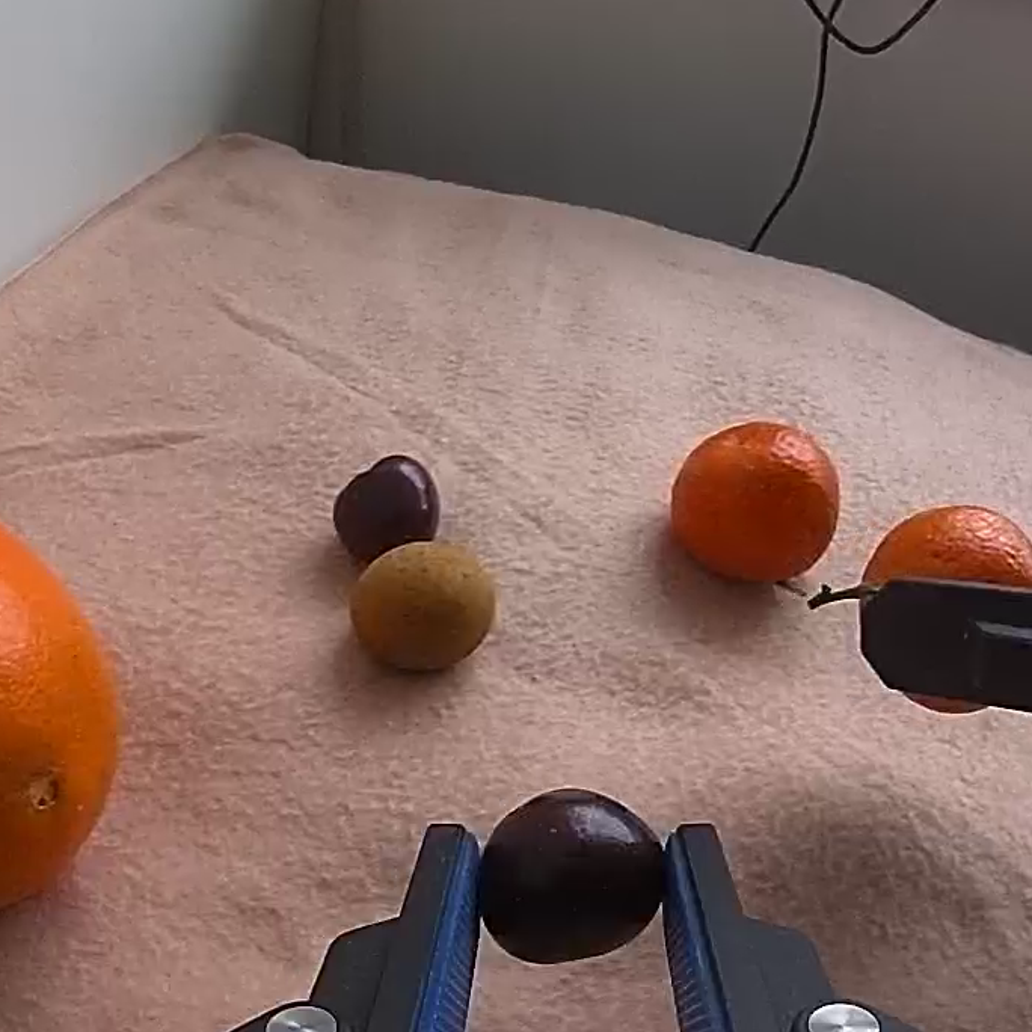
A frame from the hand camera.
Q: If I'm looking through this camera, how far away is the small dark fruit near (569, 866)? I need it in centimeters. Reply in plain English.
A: From where the picture was taken, the small dark fruit near (569, 866) is about 11 centimeters away.
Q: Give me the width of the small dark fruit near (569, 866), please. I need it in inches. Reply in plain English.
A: Measured across, the small dark fruit near (569, 866) comes to 1 inch.
